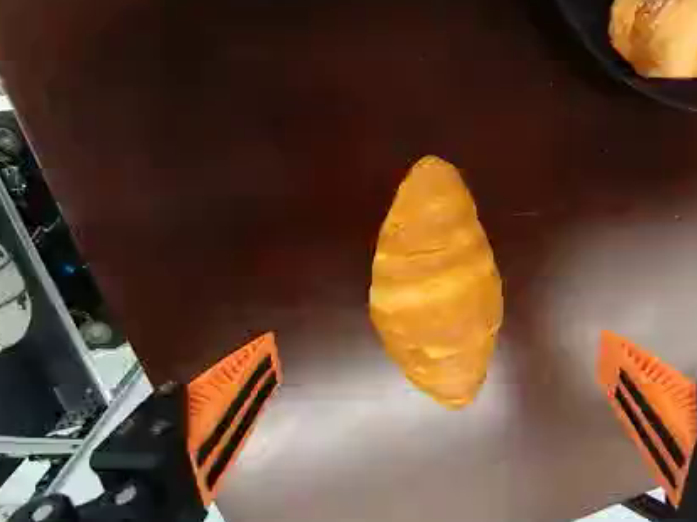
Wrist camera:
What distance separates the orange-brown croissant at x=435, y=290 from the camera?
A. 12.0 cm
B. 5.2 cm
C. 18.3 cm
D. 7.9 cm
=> C
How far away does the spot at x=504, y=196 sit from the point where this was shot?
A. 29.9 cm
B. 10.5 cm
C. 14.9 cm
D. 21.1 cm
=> D
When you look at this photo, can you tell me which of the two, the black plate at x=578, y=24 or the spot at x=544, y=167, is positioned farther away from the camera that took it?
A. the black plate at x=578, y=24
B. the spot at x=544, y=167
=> B
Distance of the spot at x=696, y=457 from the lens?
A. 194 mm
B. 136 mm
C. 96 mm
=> C
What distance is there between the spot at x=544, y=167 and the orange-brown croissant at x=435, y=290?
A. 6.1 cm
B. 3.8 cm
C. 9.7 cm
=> C
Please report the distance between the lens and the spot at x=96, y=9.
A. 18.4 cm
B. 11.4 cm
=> A
